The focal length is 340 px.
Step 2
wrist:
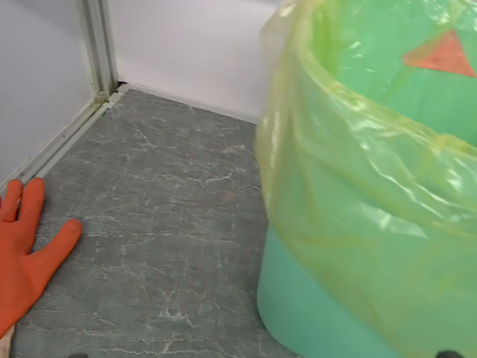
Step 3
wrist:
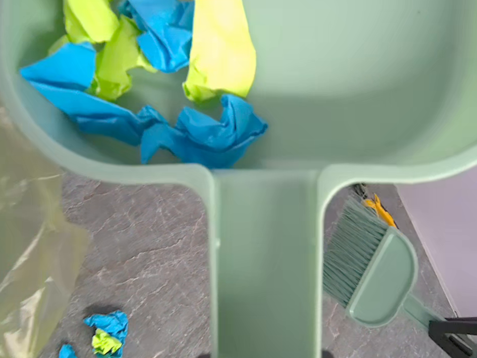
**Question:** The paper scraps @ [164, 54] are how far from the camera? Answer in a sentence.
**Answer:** It's about 123 millimetres away.

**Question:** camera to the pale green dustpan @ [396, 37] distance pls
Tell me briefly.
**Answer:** Close to 121 millimetres.

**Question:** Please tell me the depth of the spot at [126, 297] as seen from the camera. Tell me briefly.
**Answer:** Approximately 383 millimetres.

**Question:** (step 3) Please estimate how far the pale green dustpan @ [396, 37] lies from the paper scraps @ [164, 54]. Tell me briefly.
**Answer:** 83 millimetres or so.

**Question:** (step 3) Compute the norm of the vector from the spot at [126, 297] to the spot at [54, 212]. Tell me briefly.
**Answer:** Roughly 227 millimetres.

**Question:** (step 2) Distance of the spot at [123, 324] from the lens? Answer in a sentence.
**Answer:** The depth is 334 millimetres.

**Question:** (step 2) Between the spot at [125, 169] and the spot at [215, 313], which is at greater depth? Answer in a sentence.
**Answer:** The farther one is the spot at [125, 169].

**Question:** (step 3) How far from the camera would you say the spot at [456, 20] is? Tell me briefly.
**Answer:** 113 millimetres.

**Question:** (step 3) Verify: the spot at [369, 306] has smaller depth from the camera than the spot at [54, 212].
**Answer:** No.

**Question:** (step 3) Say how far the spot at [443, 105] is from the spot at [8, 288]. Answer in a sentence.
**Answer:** My estimate is 192 millimetres.

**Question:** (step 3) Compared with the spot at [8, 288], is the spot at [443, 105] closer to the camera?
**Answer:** Yes.

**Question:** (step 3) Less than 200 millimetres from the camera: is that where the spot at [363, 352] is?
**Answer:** No.

